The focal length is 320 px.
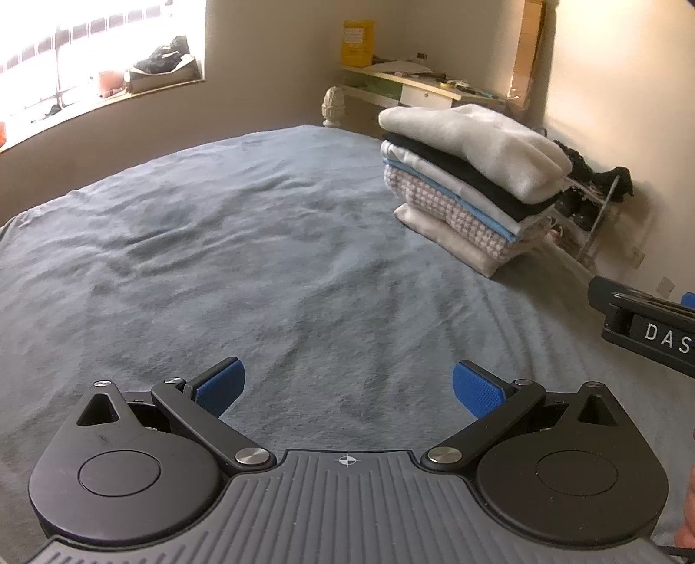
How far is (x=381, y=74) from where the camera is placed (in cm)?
135.2

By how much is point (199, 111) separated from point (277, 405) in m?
1.555

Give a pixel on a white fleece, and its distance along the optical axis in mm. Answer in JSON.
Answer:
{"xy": [478, 139], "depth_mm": 407}

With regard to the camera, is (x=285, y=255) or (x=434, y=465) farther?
(x=285, y=255)

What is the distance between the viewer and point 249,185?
69.1 cm

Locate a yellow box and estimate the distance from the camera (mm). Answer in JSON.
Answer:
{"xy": [359, 44], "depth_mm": 1362}

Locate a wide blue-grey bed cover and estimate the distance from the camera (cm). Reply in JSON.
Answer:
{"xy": [244, 244], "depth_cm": 54.4}

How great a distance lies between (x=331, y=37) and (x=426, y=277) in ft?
5.407

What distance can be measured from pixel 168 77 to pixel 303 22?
754mm

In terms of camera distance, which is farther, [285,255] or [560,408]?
[285,255]

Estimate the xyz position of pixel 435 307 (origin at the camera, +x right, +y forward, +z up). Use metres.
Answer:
(0.128, 0.470, -0.033)

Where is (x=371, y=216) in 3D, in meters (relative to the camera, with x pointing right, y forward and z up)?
(0.046, 0.640, 0.137)

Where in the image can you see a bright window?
[87,57]

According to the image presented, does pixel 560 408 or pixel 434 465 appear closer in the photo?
pixel 434 465

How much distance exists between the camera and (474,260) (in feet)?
1.767

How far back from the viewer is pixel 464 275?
0.533m

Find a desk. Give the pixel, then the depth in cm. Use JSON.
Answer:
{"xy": [418, 87], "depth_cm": 124.8}

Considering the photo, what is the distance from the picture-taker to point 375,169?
32.31 inches

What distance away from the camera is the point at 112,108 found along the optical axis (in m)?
1.052

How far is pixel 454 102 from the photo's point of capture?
3.800 ft

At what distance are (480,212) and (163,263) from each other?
52.4cm

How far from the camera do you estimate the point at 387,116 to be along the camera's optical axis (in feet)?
1.684
